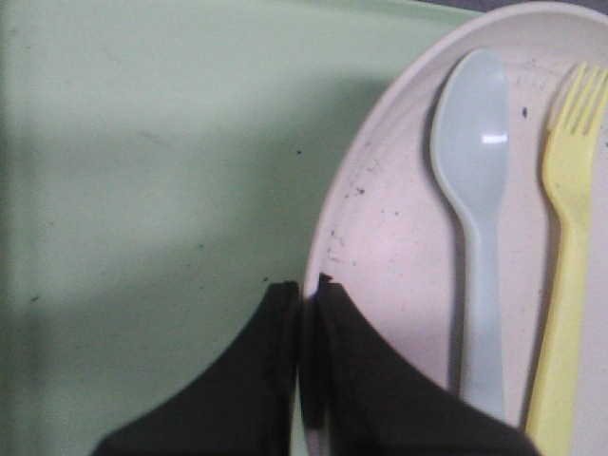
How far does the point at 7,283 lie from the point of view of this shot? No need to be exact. 7 inches
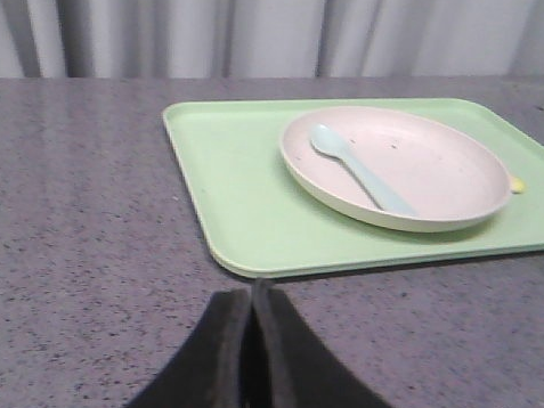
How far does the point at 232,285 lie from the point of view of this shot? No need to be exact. 15 inches
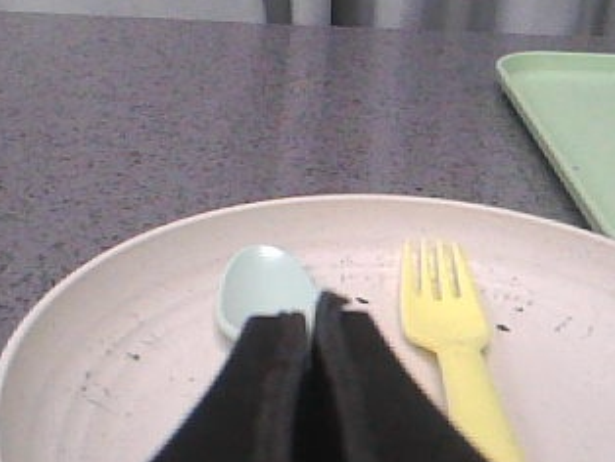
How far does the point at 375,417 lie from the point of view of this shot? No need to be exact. 4 inches
